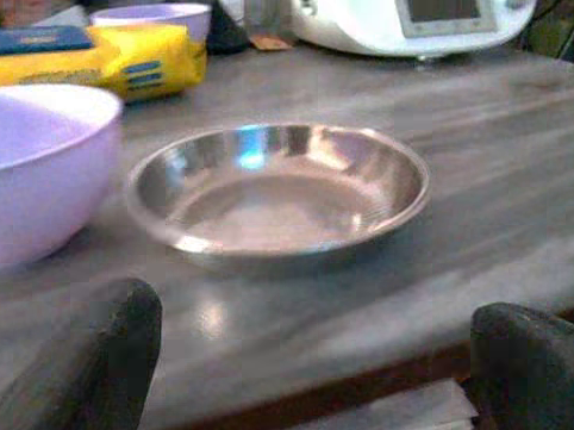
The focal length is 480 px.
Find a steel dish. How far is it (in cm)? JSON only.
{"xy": [278, 203], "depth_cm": 27.9}
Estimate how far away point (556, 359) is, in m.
0.075
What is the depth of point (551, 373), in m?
0.075
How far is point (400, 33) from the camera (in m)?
0.537
